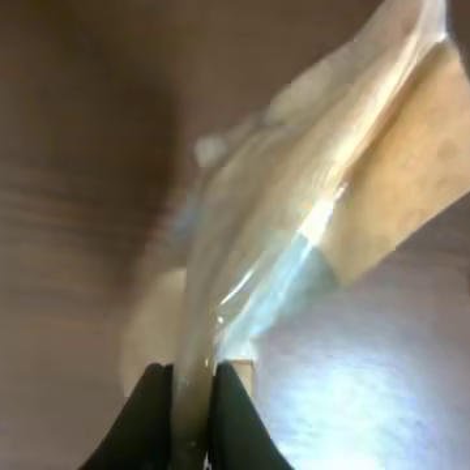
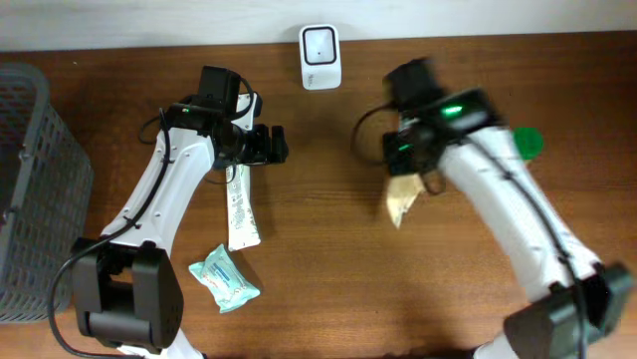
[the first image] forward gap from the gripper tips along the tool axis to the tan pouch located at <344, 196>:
19.9 cm
